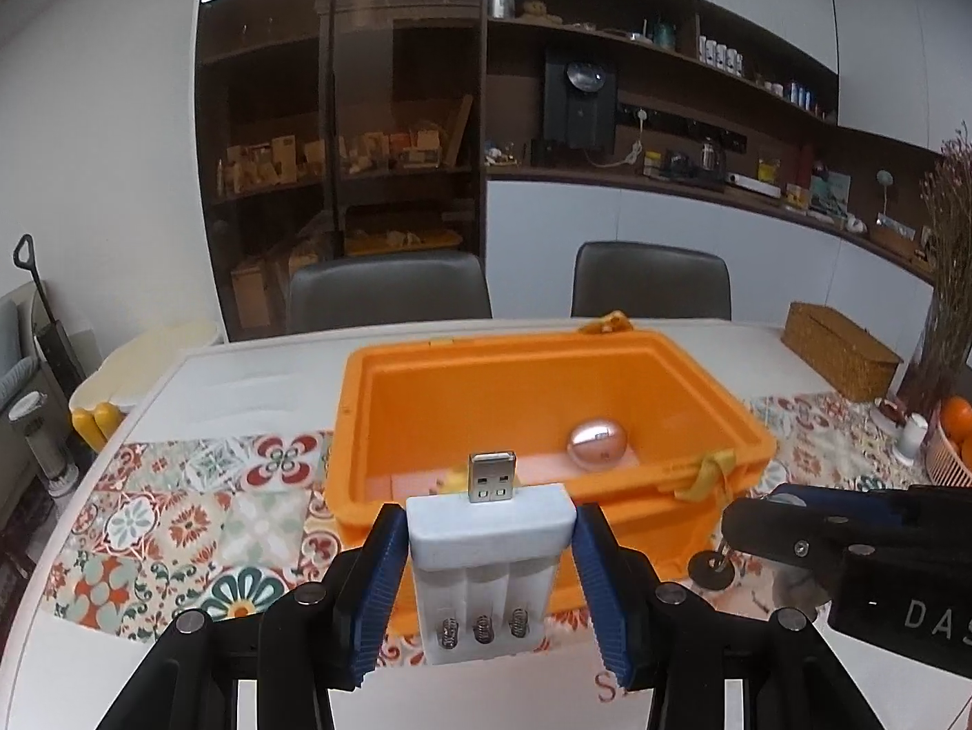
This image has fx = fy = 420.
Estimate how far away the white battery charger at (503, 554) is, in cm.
11.7
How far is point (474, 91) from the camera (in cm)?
94.7
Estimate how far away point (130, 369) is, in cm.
111.2
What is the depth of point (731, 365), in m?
0.653
